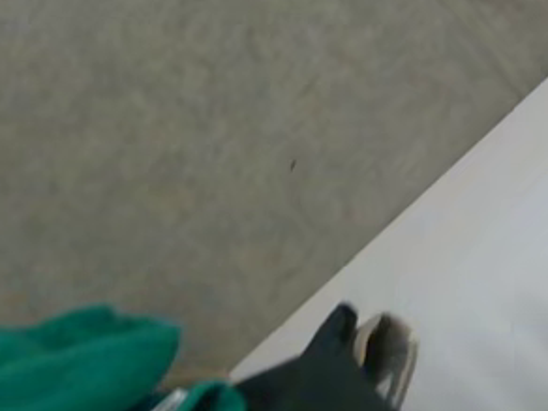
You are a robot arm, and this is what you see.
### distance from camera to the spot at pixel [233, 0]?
630 millimeters

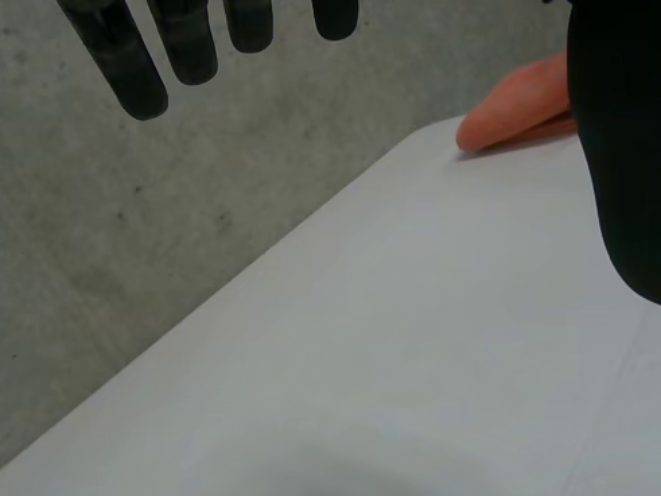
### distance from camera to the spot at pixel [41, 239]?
597 millimeters

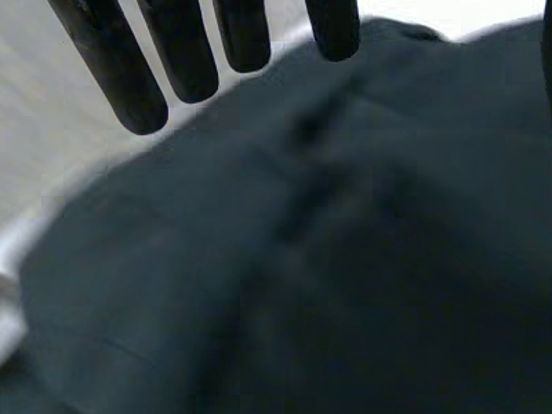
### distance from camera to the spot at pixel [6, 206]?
703 millimeters

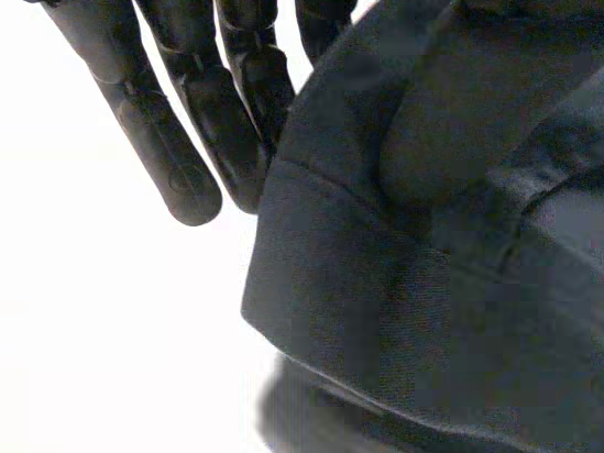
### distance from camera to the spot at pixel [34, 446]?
367 millimeters

